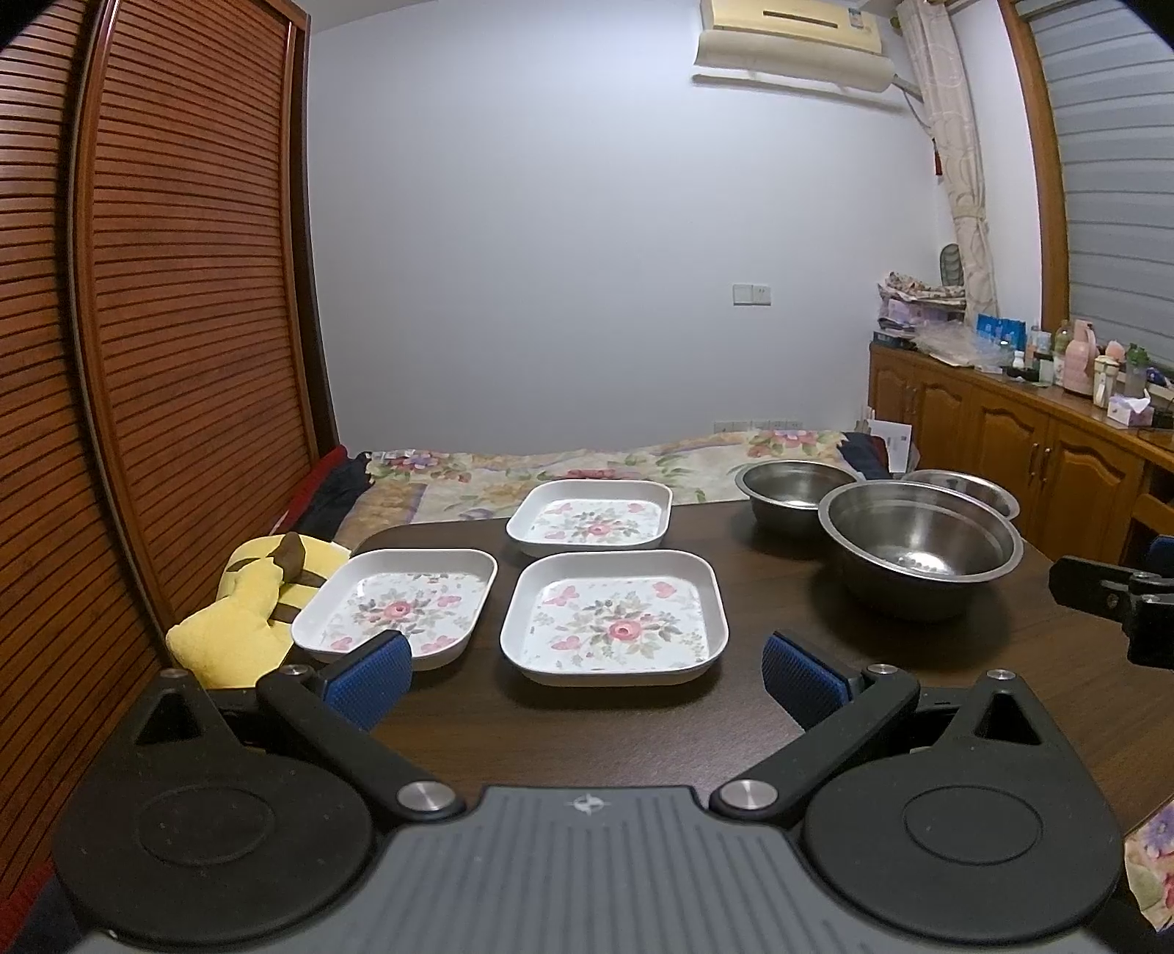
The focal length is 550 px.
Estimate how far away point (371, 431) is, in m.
2.328
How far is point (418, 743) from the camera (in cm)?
28.8
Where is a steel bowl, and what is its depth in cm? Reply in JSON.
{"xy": [919, 548], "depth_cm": 41.9}
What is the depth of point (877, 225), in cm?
197.0
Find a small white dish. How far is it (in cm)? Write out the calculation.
Pixel: (560, 514)
Edges: (509, 521), (670, 509)
Size in pixels = √((670 - 509)² + (521 - 509)²) = 161 px
True size ≈ 15.9 cm
Depth = focal length · true size / size in pixels = 550 · 15.9 / 161 = 54.3 cm
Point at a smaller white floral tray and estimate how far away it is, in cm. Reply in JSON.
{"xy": [425, 594], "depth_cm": 43.8}
